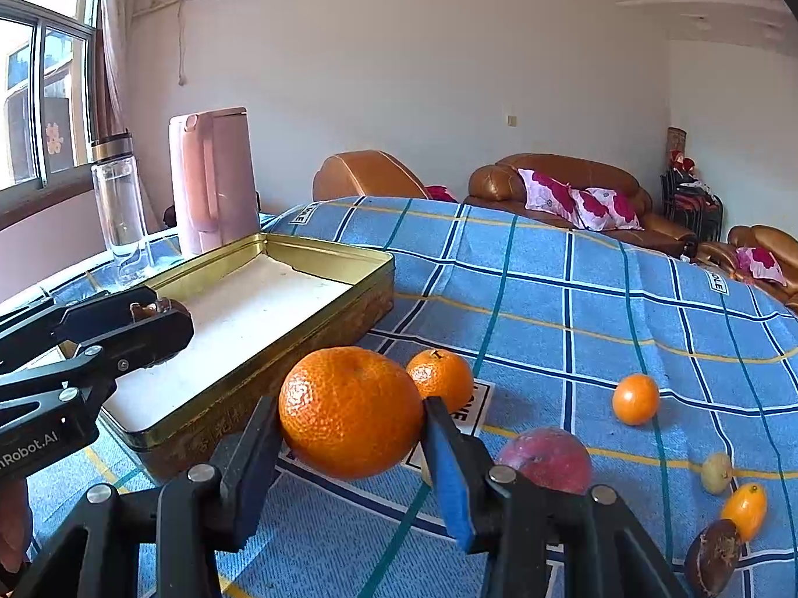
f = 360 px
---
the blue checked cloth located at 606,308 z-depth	32 cm.
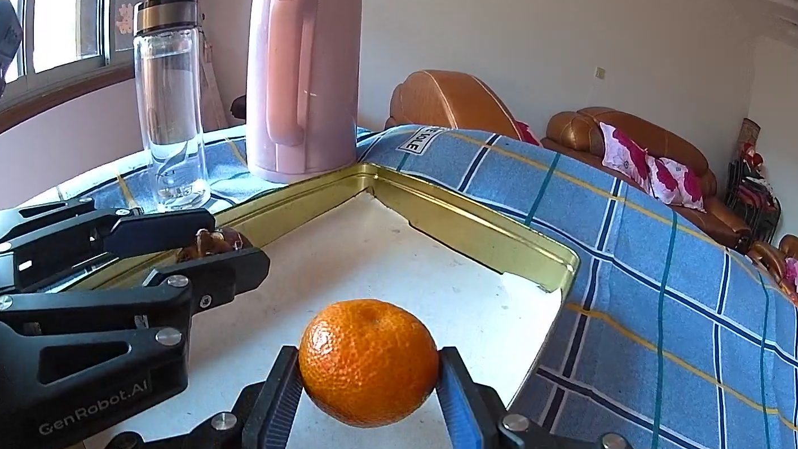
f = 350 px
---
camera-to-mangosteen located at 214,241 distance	14 cm.
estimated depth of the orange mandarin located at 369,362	10 cm.
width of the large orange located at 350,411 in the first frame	4 cm.
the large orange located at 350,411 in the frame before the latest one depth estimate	10 cm.
